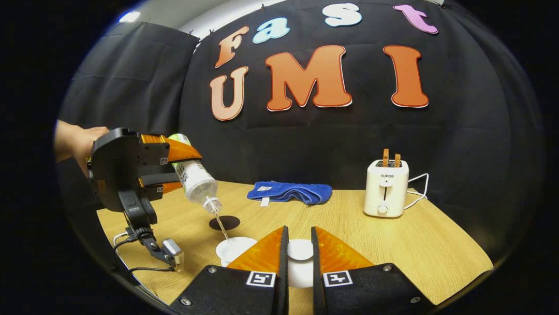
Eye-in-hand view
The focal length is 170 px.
Q1. Say the depth of the blue towel at (290, 192). In millimetres, please. Roughly is fine.
A1. About 607 mm

Q2. I'm checking: point (249, 197) further than 400 mm from the camera? Yes or no?
A2. Yes

Q3. Depth of point (313, 194) from the viewer, in millimetres? Roughly is fine.
A3. About 561 mm

Q4. How much is the distance from point (299, 103) to the blue towel at (290, 192), in millimetres? Roughly is fine.
A4. About 404 mm

Q5. what is distance between point (295, 223) and point (430, 181)
In millimetres, please. Roughly is fine.
A5. About 532 mm

Q6. What's the camera depth reading for point (430, 181), in millimetres? Roughly is fine.
A6. About 416 mm

Q7. What's the depth to point (159, 122), in millimetres? Roughly is fine.
A7. About 881 mm

Q8. I need to know if point (299, 103) is closer than 300 mm to the camera. Yes or no?
A8. No

